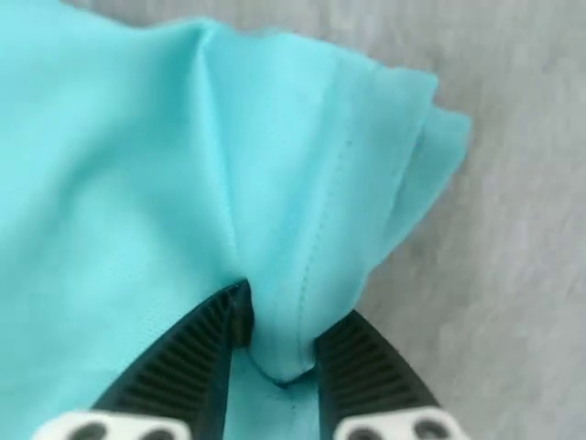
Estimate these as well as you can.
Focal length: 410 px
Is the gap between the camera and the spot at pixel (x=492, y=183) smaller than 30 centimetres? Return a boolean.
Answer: True
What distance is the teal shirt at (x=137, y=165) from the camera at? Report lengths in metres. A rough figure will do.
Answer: About 0.13 metres
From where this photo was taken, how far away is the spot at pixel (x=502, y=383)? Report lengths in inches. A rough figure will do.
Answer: About 8 inches
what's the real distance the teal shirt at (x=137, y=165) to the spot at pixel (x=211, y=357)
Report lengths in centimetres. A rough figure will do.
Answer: About 7 centimetres
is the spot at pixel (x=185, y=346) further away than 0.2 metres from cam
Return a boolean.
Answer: False
